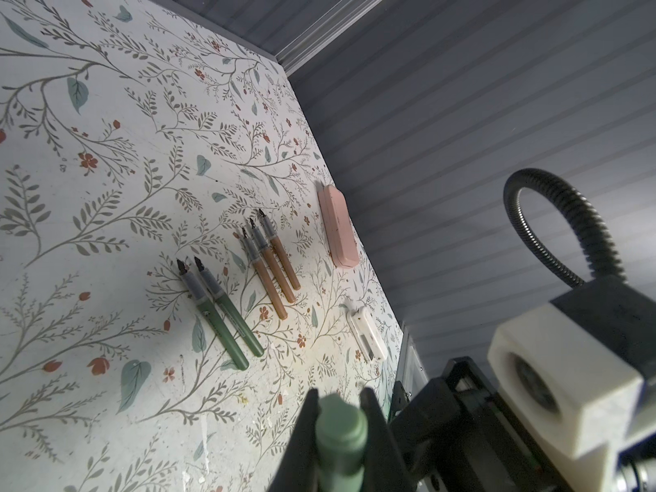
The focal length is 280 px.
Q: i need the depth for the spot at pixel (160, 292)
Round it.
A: 25 cm
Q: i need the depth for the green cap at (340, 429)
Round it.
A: 7 cm
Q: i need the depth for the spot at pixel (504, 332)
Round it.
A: 9 cm
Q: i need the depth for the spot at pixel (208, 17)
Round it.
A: 48 cm
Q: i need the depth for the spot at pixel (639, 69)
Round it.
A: 48 cm
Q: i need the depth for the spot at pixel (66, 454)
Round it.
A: 17 cm
